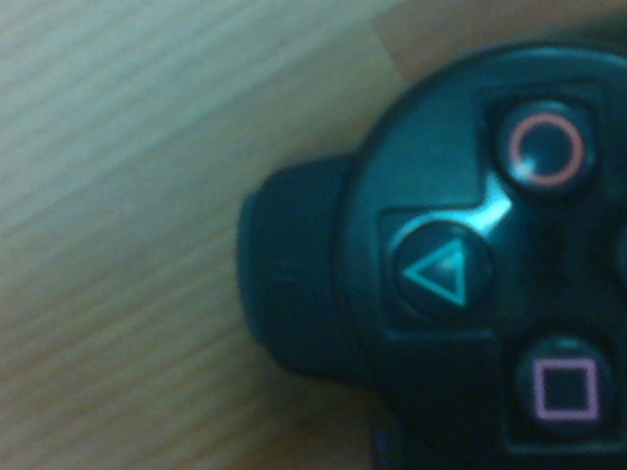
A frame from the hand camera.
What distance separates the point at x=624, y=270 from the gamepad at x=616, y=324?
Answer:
Looks like 0.6 cm.
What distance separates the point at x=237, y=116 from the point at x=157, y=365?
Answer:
Looks like 3.9 cm.
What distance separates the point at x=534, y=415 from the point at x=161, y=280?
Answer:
Looks like 6.8 cm.
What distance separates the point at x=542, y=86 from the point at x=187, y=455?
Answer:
Looks like 8.4 cm.
